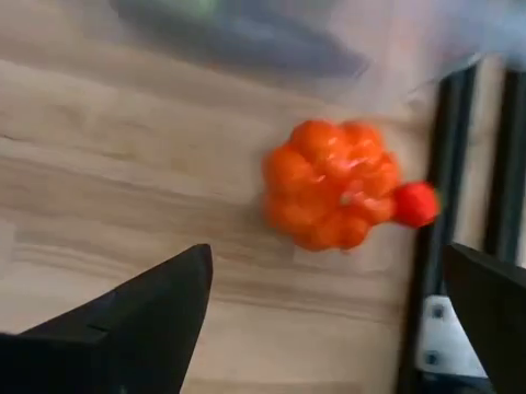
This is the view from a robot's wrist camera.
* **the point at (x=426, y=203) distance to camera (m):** 0.23
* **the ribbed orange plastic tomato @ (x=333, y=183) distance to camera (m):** 0.19
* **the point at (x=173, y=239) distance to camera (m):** 0.24
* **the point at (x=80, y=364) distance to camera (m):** 0.05
